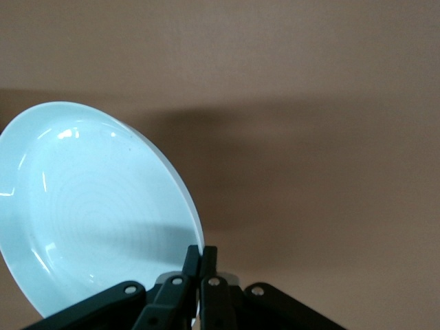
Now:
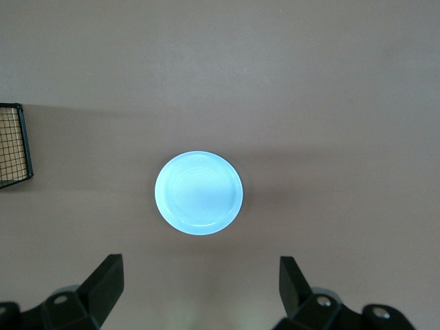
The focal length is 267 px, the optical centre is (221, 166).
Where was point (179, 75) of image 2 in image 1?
[199, 35]
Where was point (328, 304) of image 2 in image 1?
on the gripper
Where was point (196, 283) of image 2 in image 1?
hidden
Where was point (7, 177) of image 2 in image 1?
out of view
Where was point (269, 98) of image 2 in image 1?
[335, 64]
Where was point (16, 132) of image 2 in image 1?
out of view
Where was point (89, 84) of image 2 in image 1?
[70, 55]
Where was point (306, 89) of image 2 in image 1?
[393, 47]
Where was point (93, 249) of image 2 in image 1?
hidden
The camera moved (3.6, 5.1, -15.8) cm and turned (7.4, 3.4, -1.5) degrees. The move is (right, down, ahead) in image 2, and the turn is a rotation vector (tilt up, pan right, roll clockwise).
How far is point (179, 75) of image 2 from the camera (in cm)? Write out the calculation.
Same point in image 1: (199, 35)
Lens distortion: small
With the camera's turn undone = (199, 35) rotated by (-7.4, -3.4, 1.5) degrees = (187, 74)
Shift in x = 187 − 179 = 8 px, too small to triangulate
Depth ≈ 52.4 cm
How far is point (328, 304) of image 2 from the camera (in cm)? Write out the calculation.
Same point in image 1: it moves with the camera, so can't triangulate
Depth ≈ 10.2 cm
